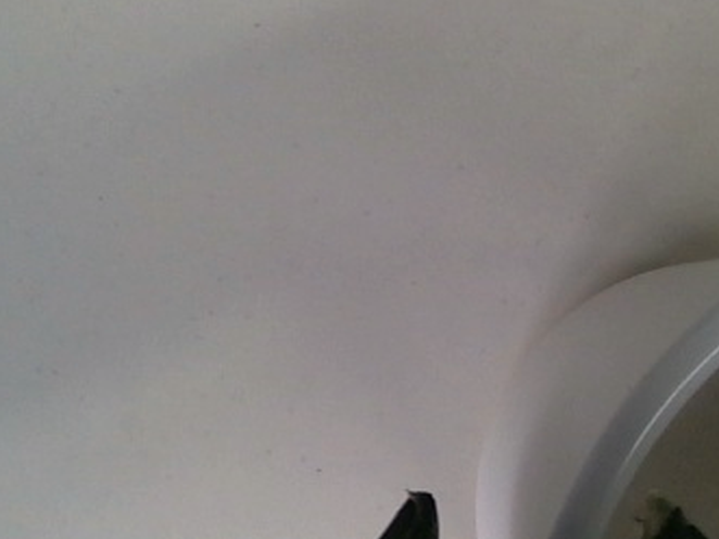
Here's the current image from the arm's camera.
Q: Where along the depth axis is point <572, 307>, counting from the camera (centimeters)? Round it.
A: 16 centimetres.
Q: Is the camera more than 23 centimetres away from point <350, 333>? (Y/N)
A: N.
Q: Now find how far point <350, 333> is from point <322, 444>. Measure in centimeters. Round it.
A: 2 centimetres.
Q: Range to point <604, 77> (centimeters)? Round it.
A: 16 centimetres.
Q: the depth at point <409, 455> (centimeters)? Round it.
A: 16 centimetres.
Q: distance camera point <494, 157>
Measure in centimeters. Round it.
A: 16 centimetres.
